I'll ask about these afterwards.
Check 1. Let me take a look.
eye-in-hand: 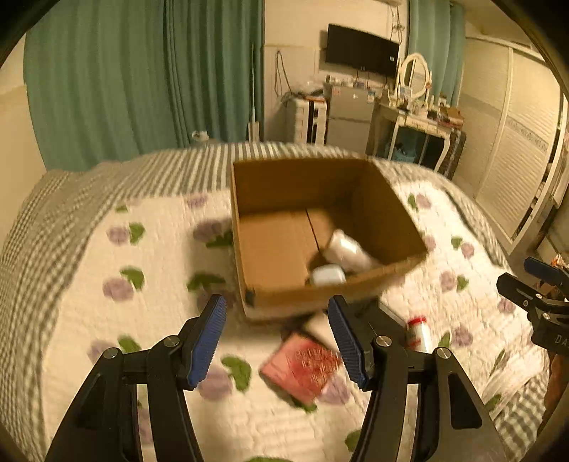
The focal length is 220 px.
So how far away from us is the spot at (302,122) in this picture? Approximately 60 in.
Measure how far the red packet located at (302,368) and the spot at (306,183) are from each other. 10 in
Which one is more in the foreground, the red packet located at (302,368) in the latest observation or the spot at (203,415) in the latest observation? The spot at (203,415) in the latest observation is nearer the lens.
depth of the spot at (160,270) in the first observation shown It's about 11 in away.
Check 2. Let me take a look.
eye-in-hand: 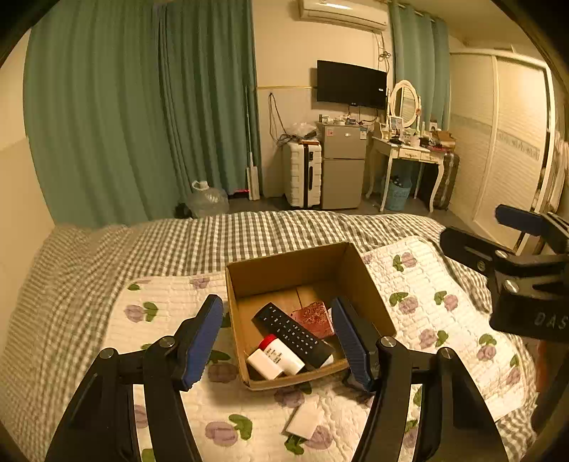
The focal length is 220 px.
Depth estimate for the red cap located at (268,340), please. The red cap located at (268,340) sits about 12 in away.
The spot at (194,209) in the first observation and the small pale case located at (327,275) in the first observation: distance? Straight line: 10 in.
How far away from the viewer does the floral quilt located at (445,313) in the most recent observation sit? It's 13 in away.
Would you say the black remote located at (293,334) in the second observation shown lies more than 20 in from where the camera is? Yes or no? no
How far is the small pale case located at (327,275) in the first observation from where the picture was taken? 11 in or so.
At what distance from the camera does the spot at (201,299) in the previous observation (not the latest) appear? The depth is 10 in.
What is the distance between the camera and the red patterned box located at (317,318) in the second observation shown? 14 in.
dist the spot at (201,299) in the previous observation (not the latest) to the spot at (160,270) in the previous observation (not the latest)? It comes to 3 in.
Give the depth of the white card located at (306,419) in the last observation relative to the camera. Close to 10 in.
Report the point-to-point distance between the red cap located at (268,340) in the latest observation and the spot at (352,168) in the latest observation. Straight line: 71 in.
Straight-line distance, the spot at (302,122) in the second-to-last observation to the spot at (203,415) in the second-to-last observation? approx 70 in
